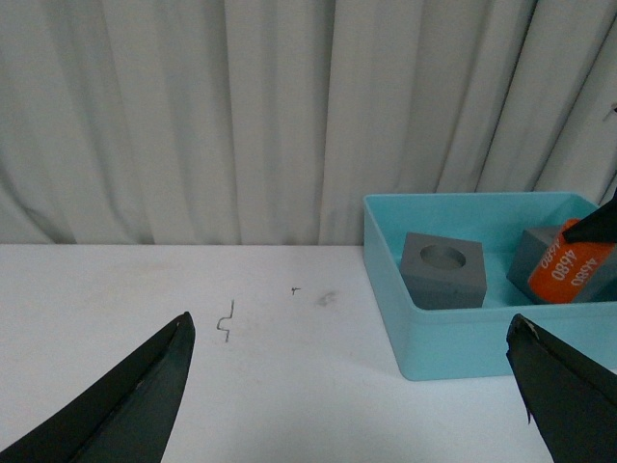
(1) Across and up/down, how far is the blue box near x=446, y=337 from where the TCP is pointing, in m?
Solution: right: 0.119 metres, down: 0.186 metres
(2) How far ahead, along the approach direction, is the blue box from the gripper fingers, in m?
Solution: approximately 0.182 metres
